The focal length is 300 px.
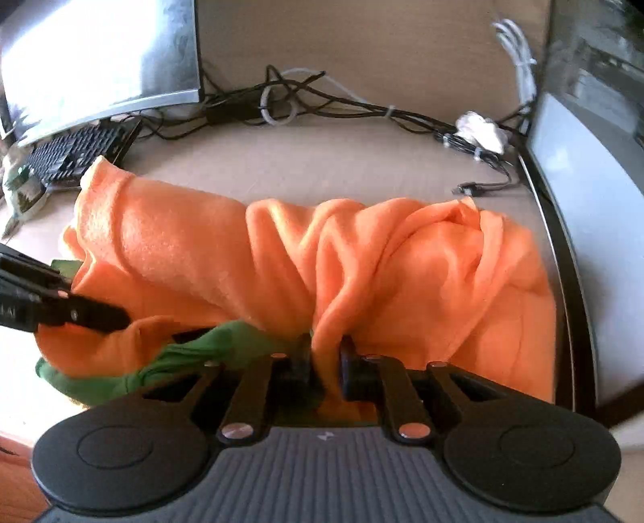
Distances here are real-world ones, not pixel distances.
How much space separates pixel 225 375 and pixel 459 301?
0.277ft

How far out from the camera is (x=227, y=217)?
5.72 inches

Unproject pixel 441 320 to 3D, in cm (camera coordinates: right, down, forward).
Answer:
(4.3, 1.9, 10.4)

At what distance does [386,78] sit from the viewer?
0.349 m

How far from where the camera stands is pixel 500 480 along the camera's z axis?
3.4cm

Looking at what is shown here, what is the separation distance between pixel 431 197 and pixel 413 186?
0.93 inches

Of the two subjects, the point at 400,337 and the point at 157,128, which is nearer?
the point at 400,337

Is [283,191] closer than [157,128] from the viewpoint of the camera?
Yes

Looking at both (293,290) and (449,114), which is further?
(449,114)

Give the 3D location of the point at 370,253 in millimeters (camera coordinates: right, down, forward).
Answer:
(17, -6, 114)

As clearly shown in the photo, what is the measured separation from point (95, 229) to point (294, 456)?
0.552ft

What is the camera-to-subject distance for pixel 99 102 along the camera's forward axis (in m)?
0.281

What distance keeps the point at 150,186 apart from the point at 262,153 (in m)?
0.201

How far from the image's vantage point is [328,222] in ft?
0.398

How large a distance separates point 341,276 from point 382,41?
37.4 centimetres

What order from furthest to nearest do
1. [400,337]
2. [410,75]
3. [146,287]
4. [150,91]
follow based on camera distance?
[410,75] → [150,91] → [146,287] → [400,337]

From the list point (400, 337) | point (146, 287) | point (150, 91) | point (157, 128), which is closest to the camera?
point (400, 337)

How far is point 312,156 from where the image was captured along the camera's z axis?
12.57 inches

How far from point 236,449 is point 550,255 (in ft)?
0.899

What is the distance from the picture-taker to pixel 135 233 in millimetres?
138

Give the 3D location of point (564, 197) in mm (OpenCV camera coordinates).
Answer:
(213, -65, 198)

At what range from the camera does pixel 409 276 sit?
0.110 meters

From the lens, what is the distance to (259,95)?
376 millimetres
